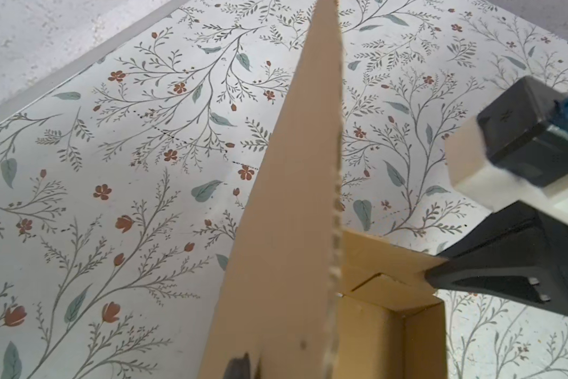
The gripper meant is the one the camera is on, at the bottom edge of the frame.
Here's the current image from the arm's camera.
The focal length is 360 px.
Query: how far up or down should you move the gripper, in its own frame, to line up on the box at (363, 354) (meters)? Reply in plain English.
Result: In the gripper frame, the vertical correction needed to align with the box at (363, 354) is 0.167 meters down.
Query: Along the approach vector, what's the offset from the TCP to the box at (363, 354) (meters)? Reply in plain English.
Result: The axial distance from the jaws to the box at (363, 354) is 0.134 meters.
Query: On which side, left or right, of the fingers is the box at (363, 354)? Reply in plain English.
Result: To reach the box at (363, 354), the hand has to go right.
